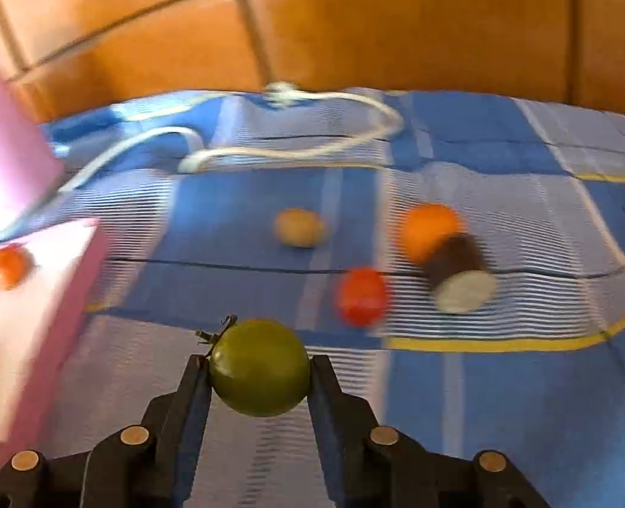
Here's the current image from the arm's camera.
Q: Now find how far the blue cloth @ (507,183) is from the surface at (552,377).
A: 158 millimeters or so.
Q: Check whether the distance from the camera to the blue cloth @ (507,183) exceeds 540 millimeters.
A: No
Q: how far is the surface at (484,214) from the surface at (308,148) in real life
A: Estimated: 156 millimeters.
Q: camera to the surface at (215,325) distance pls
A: Roughly 200 millimeters from the viewpoint.
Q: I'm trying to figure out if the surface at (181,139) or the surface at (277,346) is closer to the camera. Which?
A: Should be the surface at (277,346).
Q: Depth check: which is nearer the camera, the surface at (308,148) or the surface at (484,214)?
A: The surface at (484,214) sits closer.
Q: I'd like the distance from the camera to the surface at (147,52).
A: 394 millimeters or so.
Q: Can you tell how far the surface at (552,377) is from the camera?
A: It's 147 millimeters away.
